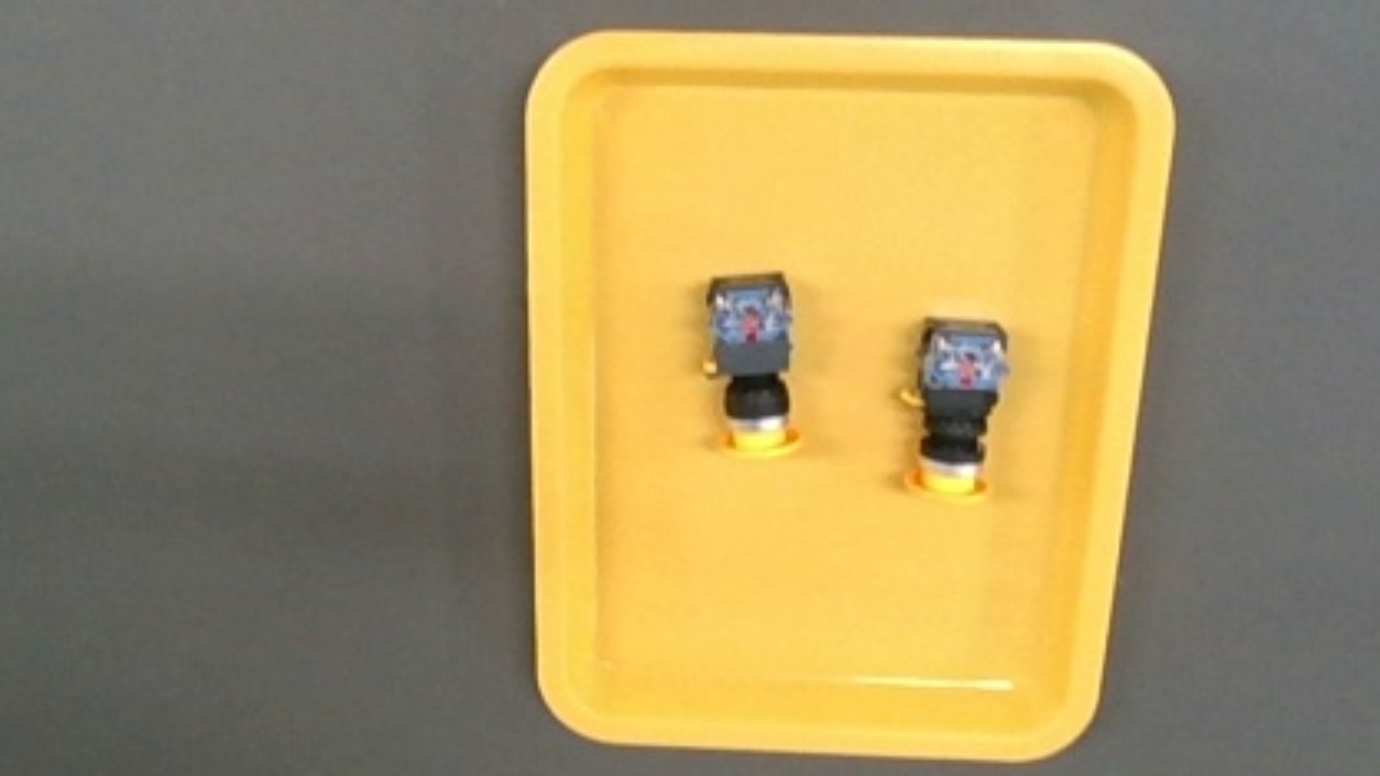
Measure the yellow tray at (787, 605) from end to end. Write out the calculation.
Actual span ≈ 26.4 cm
Opposite edges: (532, 388), (1136, 403)
Span in pixels = √((1136 - 532)² + (403 - 388)²) = 604 px
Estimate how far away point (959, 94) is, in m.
0.541
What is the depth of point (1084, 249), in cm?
55.7
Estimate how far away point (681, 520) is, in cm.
61.3
